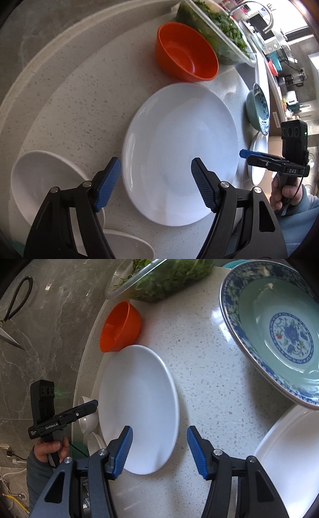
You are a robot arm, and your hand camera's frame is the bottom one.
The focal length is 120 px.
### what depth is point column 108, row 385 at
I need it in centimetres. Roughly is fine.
Around 29 centimetres

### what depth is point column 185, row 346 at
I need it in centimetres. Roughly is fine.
Around 17 centimetres

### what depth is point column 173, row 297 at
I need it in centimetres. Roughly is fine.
Around 19 centimetres

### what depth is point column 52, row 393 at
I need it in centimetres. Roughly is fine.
Around 19 centimetres

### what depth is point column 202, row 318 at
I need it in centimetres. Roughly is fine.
Around 15 centimetres

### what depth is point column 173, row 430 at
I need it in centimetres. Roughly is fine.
Around 16 centimetres

